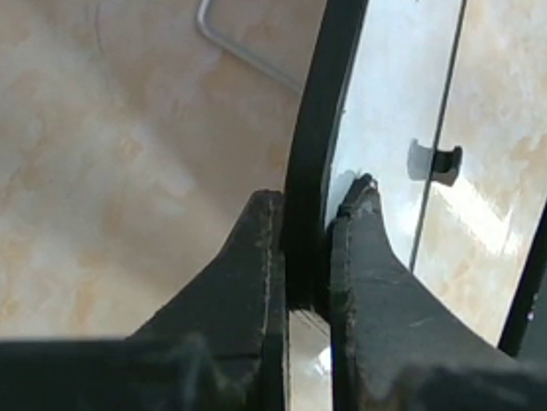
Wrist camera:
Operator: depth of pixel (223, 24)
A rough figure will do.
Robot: 34 cm.
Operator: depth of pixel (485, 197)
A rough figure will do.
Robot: 47 cm.
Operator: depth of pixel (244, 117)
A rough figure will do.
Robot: 35 cm.
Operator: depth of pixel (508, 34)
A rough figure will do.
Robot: 50 cm.
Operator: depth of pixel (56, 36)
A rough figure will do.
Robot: 29 cm.
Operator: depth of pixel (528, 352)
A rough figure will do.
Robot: 50 cm.
